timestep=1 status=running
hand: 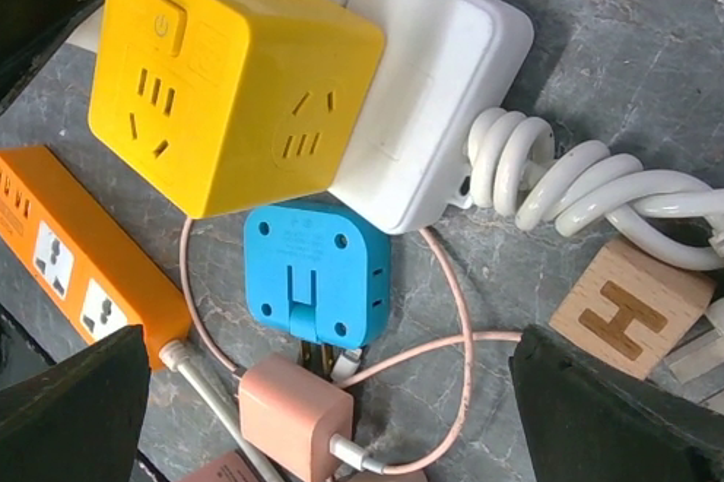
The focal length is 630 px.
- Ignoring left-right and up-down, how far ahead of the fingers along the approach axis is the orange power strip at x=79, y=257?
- 13.0 cm.
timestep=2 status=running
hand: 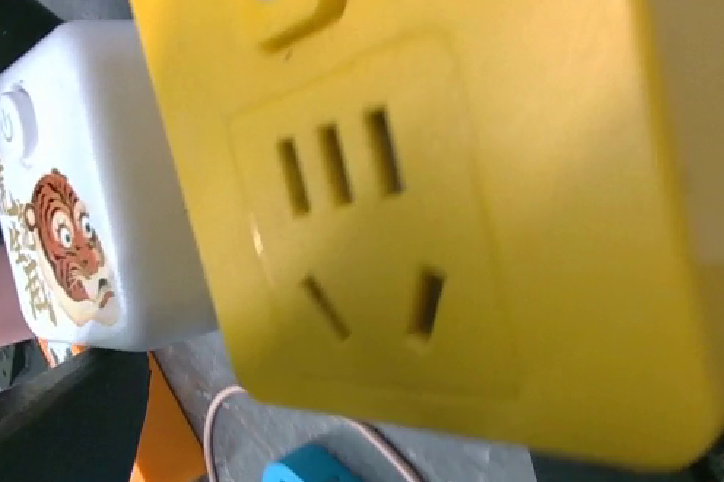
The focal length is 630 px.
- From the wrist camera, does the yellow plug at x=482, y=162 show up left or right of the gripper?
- Right.
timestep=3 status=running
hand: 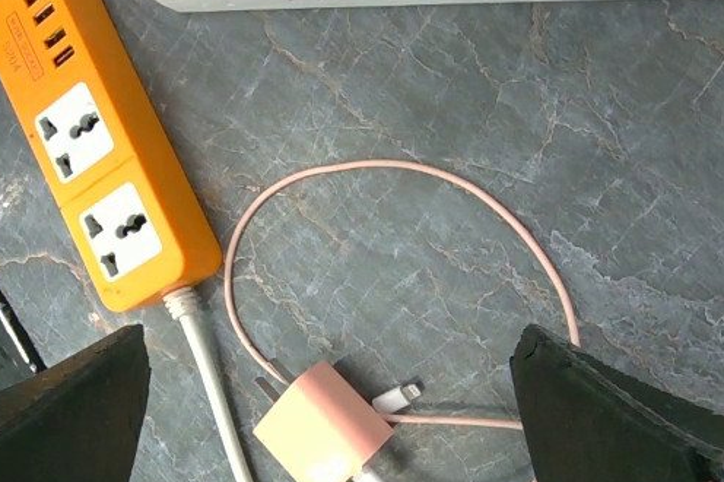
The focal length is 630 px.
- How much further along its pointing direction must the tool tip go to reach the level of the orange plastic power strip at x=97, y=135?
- 13.5 cm.
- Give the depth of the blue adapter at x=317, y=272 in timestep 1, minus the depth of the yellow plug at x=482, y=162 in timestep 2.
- 20.1 cm.
